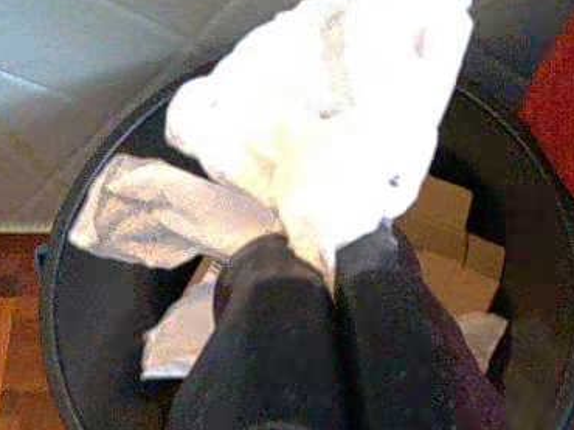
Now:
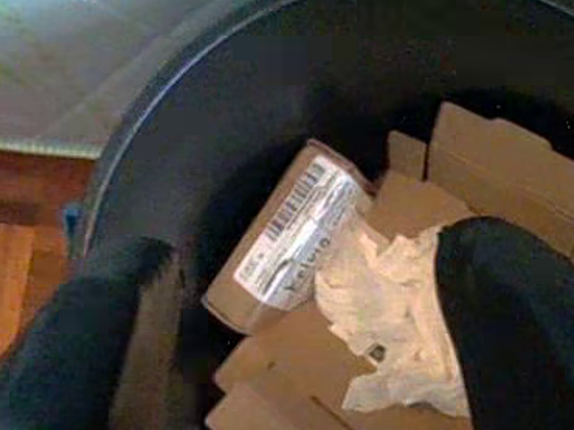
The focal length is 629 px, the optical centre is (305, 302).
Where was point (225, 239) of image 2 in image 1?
[177, 279]
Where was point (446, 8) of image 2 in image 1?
hidden
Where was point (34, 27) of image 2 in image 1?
[7, 118]
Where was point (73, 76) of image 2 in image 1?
[42, 158]
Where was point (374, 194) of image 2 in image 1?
hidden
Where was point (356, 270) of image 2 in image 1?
hidden
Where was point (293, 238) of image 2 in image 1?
hidden
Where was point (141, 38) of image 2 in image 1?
[96, 120]
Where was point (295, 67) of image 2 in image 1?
hidden
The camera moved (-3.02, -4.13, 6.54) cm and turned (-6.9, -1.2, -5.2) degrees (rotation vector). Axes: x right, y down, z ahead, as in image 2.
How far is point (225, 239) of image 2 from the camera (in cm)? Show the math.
In image 1: (177, 279)
Lens distortion: small
Corrected for the turn = (177, 279) rotated by (6.9, 1.2, 5.2) degrees = (195, 192)
Shift in y = 192 - 239 = -47 px
Pixels from centre = 192 - 302 = -110 px
Depth = (focal length · move down - pixels from centre · move ahead) / shift = (629 · (-4.13) - (-110) · 6.54) / (-47) = (-2597.77 - (-719.4)) / (-47) = -1878.37 / (-47) = 40.0 cm
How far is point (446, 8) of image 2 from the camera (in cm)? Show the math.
In image 1: hidden, so can't triangulate
Depth by eye ≈ 29.3 cm
